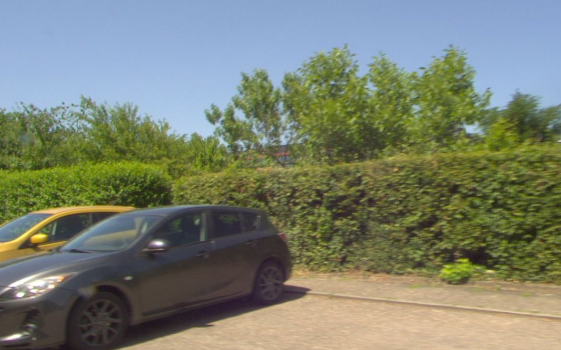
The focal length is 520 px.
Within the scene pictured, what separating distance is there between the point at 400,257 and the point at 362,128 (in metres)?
3.13

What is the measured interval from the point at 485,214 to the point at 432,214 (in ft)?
2.94

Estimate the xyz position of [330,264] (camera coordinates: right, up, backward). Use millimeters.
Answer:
(975, -1668, -9886)

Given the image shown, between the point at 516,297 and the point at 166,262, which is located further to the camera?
the point at 516,297

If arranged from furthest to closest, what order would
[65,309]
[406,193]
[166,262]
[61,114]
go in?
[61,114]
[406,193]
[166,262]
[65,309]

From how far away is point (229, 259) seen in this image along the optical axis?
22.8ft

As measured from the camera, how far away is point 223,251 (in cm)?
685

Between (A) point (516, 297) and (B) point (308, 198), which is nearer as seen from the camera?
(A) point (516, 297)

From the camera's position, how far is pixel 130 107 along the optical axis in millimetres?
22517

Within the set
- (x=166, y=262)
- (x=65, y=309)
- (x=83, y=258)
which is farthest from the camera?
(x=166, y=262)

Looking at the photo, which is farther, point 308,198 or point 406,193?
point 308,198

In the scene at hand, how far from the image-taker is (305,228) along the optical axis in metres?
10.3

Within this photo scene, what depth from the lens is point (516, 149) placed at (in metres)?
8.33

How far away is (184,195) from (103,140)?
9329 mm

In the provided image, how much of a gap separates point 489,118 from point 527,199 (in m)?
2.26

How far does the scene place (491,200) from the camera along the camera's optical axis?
7.83 meters

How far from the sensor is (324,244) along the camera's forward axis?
33.0ft

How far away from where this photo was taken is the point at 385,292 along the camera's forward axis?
7.80 m

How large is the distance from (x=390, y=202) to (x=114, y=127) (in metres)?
15.7

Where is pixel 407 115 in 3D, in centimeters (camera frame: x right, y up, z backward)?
(260, 117, -1040)

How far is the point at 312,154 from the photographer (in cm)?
1209

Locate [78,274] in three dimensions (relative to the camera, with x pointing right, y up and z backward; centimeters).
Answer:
(-203, -98, -547)

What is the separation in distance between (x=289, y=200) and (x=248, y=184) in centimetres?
121
